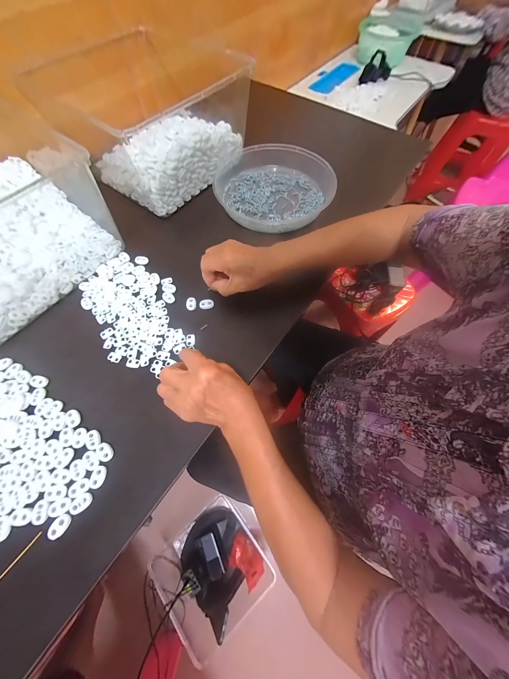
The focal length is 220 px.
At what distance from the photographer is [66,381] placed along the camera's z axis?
0.298 meters

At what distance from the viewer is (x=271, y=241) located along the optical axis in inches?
16.49

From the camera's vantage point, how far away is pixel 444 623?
0.143m

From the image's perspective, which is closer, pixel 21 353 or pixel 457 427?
pixel 457 427

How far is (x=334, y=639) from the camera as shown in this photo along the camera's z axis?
0.191m

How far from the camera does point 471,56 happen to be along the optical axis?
1162 millimetres

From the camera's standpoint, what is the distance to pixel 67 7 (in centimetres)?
37.8

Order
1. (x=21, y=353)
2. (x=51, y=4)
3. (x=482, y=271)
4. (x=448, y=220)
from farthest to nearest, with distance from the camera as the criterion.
(x=51, y=4)
(x=21, y=353)
(x=448, y=220)
(x=482, y=271)

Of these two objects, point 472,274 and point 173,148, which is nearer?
point 472,274

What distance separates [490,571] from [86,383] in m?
0.414

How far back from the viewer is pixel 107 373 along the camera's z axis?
31.4 centimetres

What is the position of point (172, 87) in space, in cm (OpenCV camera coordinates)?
(-22.8, -69.9, 59.9)

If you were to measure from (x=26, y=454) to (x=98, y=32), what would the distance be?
2.476 feet

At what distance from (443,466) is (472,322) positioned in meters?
0.132

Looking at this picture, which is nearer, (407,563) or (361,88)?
(407,563)

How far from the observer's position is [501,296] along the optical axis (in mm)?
182

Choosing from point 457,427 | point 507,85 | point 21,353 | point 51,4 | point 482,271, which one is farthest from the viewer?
point 507,85

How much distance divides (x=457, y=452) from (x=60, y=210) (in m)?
0.653

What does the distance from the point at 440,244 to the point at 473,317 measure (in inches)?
3.65

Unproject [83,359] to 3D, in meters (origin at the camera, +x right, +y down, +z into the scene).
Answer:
(-0.247, 0.028, 0.311)

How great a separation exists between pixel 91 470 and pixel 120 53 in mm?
796

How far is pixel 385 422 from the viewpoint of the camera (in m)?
0.243

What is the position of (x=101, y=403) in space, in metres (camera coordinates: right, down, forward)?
(-0.212, 0.089, 0.300)
